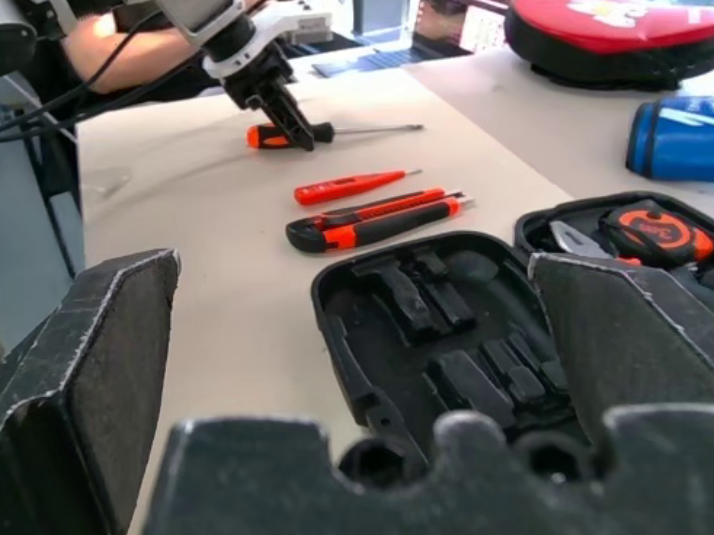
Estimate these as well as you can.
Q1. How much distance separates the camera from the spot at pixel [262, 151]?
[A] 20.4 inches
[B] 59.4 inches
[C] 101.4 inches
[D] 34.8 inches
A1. A

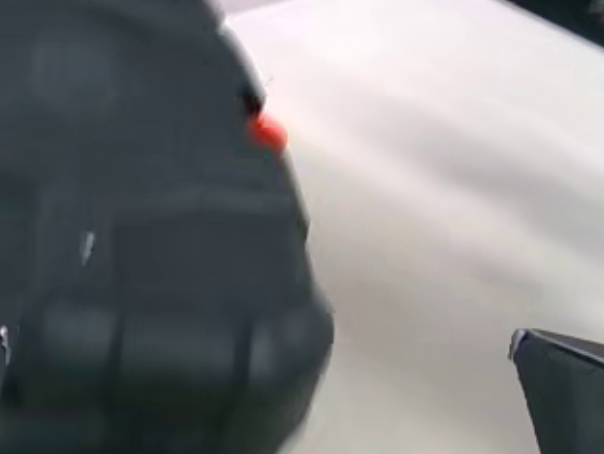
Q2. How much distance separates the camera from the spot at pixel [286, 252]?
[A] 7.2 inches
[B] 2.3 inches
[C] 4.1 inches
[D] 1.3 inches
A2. A

